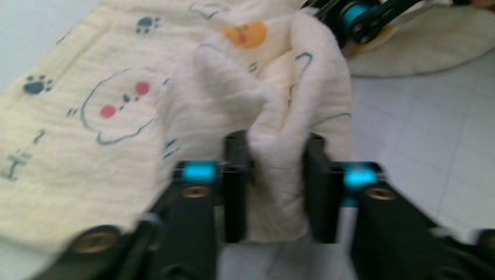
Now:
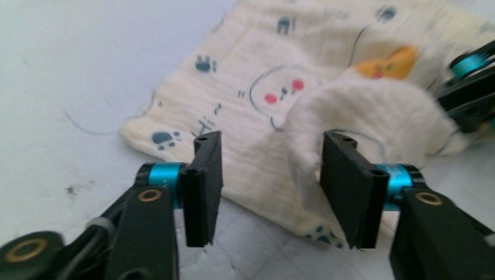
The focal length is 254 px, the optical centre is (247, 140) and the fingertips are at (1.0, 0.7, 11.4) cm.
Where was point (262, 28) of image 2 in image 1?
[118, 31]
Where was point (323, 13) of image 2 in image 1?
[188, 8]
